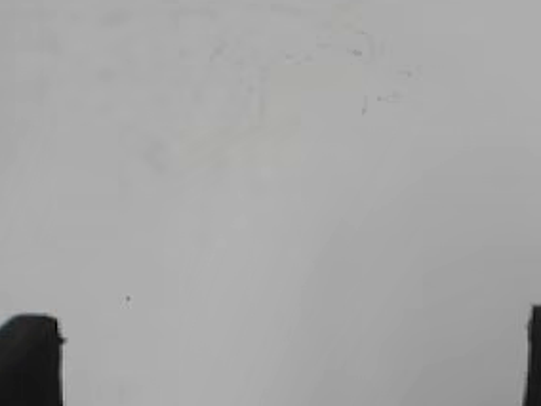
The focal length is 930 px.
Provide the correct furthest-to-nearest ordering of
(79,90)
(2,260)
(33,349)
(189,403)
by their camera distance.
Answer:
1. (79,90)
2. (2,260)
3. (189,403)
4. (33,349)

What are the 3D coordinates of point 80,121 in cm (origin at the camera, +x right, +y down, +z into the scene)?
(-9.1, -3.9, 45.1)

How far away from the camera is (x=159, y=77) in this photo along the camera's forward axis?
46.5 cm

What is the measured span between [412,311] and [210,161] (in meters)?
0.119

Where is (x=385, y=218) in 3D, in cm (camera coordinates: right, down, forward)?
(5.1, 0.7, 40.7)

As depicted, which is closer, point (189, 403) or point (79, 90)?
point (189, 403)

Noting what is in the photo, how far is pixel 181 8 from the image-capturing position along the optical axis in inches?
19.41

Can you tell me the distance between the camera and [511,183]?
0.414 metres

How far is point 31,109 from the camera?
18.00 inches

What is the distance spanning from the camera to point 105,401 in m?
0.366

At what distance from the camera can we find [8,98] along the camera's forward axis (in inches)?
18.20

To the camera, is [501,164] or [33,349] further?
[501,164]

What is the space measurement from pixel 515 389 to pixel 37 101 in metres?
0.261

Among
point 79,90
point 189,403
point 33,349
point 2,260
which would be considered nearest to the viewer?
point 33,349

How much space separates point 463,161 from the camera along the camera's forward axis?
0.424m

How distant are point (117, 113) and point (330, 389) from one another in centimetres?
17.6

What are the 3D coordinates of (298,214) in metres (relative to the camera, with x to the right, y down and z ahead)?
(0.012, 0.005, 0.412)

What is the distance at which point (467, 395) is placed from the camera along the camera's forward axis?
1.175 feet

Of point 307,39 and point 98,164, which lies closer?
point 98,164

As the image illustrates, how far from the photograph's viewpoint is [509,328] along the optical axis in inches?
14.67

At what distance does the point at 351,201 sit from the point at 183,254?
77mm

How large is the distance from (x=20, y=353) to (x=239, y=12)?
0.401 m

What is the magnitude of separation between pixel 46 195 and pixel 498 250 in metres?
0.202
